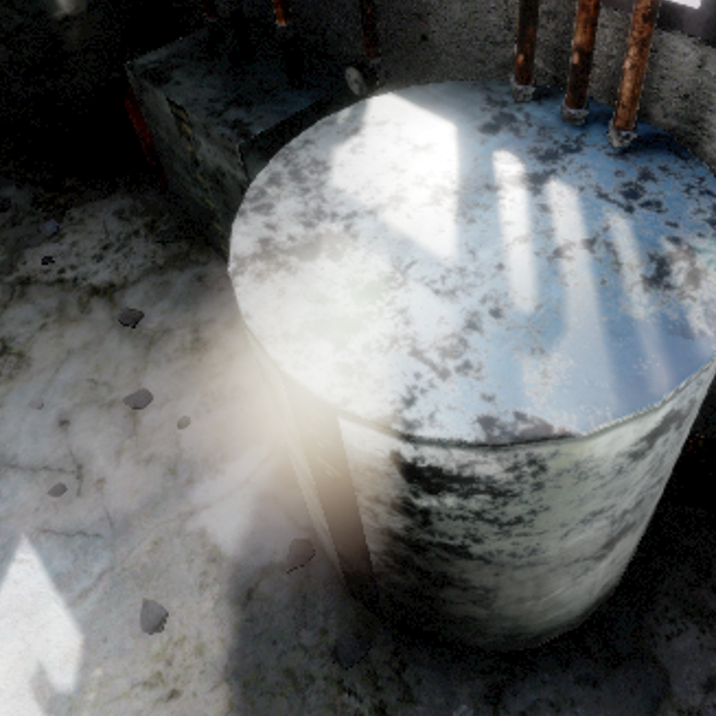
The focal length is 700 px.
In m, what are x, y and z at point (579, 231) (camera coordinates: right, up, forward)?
(0.85, 0.50, 2.61)

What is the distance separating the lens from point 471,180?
9.33 ft

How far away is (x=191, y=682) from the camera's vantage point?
4.00 metres

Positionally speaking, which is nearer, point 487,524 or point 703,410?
point 487,524

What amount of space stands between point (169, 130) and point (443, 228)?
2906 millimetres

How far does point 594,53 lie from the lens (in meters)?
2.91

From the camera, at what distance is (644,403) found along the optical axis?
217 cm

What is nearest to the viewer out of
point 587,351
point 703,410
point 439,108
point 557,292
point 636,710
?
point 587,351

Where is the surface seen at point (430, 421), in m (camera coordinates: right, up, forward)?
(0.23, -0.18, 2.22)

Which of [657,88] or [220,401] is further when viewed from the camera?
[220,401]

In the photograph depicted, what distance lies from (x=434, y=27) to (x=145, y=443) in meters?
3.21

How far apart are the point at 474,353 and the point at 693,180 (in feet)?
4.11

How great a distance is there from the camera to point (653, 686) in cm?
373

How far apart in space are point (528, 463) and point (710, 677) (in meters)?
2.26

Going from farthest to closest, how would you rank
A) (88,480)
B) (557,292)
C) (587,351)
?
(88,480) → (557,292) → (587,351)

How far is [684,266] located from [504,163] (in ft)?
2.82

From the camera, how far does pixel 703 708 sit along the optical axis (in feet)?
12.0

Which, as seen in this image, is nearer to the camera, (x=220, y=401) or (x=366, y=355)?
(x=366, y=355)

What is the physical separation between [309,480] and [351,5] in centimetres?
280

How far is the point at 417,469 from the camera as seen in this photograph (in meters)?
2.37

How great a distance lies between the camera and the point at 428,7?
11.5ft

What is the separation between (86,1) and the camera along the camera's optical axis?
5.22m

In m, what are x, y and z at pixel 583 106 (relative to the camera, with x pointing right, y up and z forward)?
(1.00, 1.12, 2.91)
